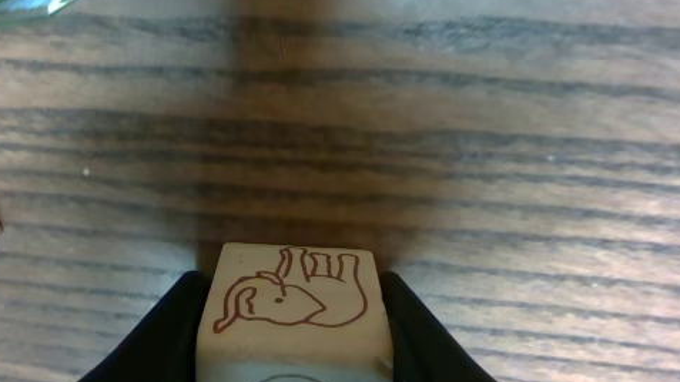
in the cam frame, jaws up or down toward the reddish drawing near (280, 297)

Up, in the camera frame.

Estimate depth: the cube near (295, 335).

It's 2.8 inches away.

